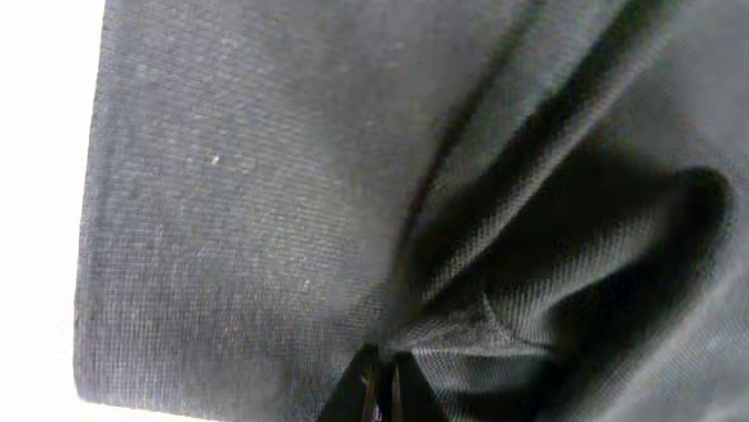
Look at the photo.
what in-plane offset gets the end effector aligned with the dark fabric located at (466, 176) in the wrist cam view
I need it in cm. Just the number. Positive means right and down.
[1.9, -4.0]
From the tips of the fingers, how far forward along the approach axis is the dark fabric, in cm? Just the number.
1.9
